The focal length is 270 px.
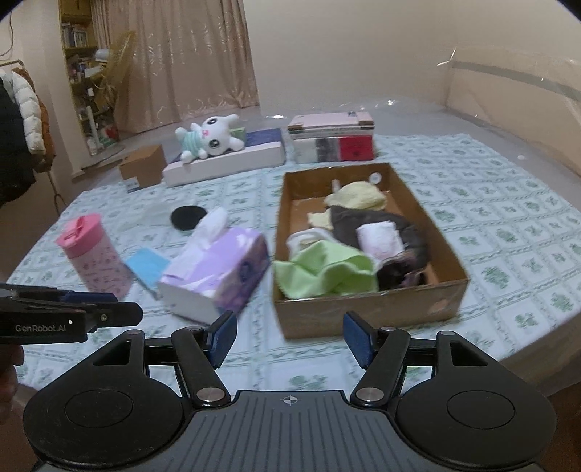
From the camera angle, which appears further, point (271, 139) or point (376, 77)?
point (376, 77)

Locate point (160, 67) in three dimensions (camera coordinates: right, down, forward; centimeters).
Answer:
(-110.0, -157.0, 173.6)

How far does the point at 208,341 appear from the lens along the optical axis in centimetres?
9.3

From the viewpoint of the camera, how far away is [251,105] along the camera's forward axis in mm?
1992

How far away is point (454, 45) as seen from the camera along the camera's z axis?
1.115 m

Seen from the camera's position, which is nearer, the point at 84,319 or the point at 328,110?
the point at 84,319

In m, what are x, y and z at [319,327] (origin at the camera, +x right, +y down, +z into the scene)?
(0.033, 0.082, 0.286)

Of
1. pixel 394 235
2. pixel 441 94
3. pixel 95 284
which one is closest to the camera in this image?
pixel 394 235

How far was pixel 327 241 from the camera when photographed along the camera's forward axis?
0.988 feet

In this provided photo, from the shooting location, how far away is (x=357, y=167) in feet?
1.680

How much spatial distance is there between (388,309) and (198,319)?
0.227 m

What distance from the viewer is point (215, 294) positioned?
290mm

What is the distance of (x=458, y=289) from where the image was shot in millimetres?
249

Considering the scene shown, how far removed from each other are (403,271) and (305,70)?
146.5 centimetres

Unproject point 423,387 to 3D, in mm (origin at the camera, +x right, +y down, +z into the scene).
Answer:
(33, 34, 55)

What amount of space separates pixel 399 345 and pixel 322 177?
0.481m

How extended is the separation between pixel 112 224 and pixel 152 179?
0.776 ft

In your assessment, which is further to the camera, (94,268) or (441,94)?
(441,94)

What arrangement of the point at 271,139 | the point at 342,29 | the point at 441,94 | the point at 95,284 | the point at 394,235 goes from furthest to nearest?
the point at 441,94 > the point at 342,29 > the point at 271,139 > the point at 95,284 > the point at 394,235

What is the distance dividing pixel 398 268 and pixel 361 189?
213mm

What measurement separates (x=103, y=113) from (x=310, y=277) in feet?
8.325

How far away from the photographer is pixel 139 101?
188.8 centimetres

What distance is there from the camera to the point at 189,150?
70.8cm
